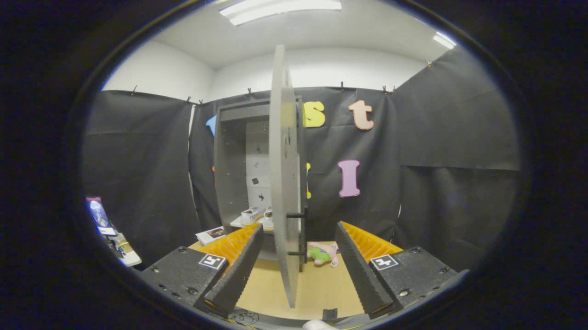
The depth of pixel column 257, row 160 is 0.88 meters.
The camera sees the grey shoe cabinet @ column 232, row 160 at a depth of 0.73 meters.
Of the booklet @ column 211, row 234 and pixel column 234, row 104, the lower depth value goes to pixel column 234, row 104.
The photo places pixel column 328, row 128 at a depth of 1.07 meters.
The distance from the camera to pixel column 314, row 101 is 1.07 meters.
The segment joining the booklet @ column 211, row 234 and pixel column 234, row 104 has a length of 0.93 meters.
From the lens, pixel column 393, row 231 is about 1.04 meters away.
